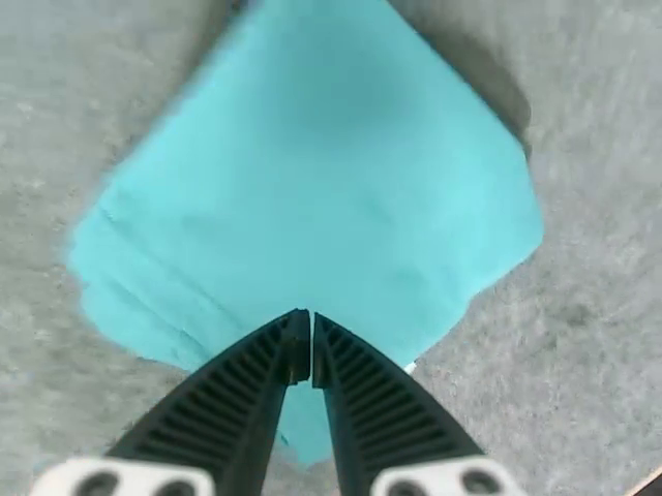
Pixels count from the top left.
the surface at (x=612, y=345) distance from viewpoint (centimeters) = 24.1
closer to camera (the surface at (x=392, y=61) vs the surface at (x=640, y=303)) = surface at (x=392, y=61)
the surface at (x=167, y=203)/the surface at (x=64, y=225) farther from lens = surface at (x=64, y=225)
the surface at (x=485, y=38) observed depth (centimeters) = 21.5
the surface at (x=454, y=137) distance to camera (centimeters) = 19.2
